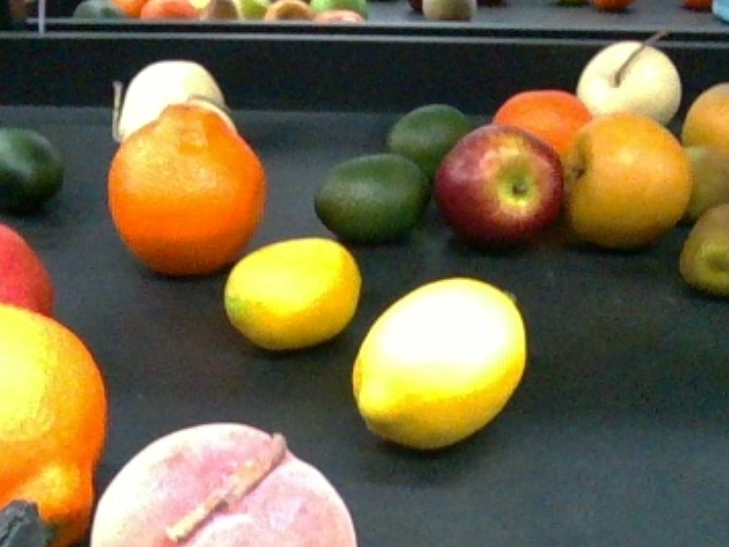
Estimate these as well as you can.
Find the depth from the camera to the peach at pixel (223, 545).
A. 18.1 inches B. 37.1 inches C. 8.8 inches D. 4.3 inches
C
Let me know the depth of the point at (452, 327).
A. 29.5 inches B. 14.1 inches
B
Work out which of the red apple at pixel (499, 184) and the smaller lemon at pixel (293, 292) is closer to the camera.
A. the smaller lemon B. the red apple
A
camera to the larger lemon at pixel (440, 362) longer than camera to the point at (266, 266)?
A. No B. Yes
A
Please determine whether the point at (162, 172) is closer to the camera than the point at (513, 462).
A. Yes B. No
B
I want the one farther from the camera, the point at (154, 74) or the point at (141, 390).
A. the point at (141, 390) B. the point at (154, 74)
B
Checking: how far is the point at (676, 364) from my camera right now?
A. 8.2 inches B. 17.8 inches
B
